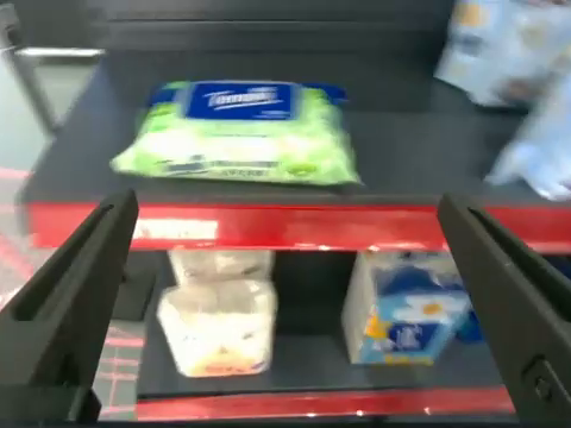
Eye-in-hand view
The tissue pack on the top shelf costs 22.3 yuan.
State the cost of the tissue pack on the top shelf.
The tissue pack costs 22.3 yuan.
Roughly how far is point 394,335 from the spot seen at 403,321 in the actual scene? Measure in m.
Straight line: 0.038 metres.
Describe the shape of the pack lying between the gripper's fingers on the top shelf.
It is roughly rectangular, with slightly flared ends.
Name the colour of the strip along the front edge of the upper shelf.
The strip is red.
If I'm looking through this camera, how far away is the spot seen at 403,321? Measure in m.
0.566 metres from the camera.
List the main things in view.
There are two dark shelves with coloured front edges, a Tempo pack, several other packs and the two gripper fingers.
